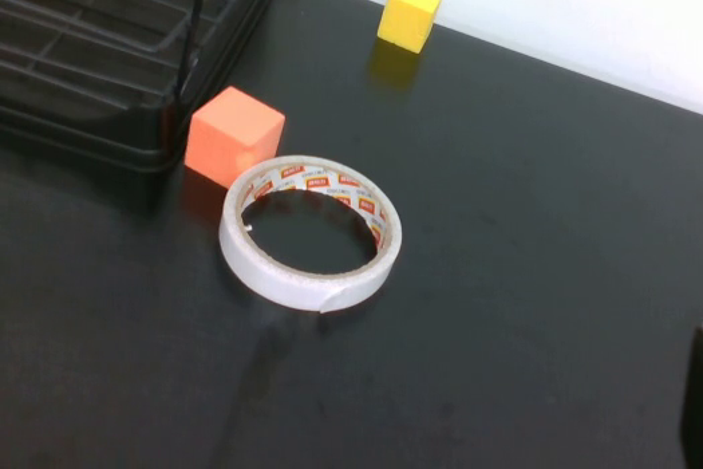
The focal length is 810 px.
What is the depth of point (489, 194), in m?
0.524
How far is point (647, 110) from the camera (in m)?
0.667
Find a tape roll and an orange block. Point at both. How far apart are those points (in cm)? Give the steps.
Tape roll: pixel (296, 288), depth: about 39.9 cm
Orange block: pixel (236, 130), depth: about 43.6 cm
Difference in the image plane: about 8.8 cm
Depth difference = 43.6 - 39.9 = 3.7 cm
Total distance = sqrt(difference in the image plane^2 + depth difference^2) = sqrt(8.8^2 + 3.7^2) = 9.5 cm
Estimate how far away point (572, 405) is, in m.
0.419
